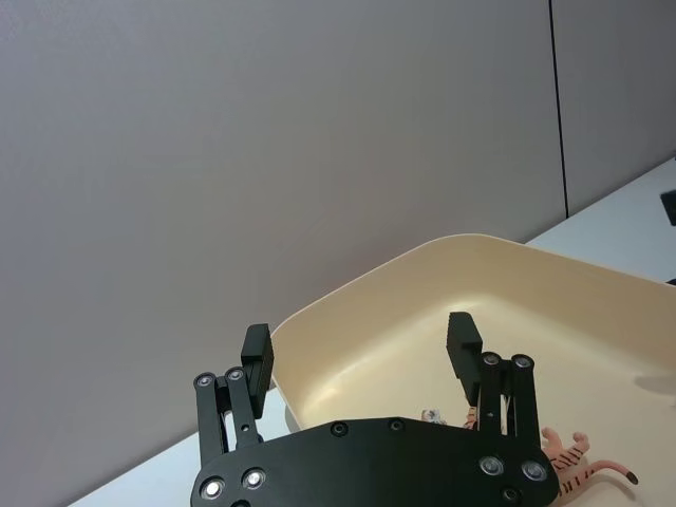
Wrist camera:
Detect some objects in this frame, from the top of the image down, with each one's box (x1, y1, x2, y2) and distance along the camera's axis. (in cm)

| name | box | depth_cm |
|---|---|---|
| beige plastic bin | [273, 234, 676, 507] | 33.4 |
| black plastic part | [241, 324, 274, 419] | 15.0 |
| orange tiger toy | [421, 407, 639, 497] | 24.7 |

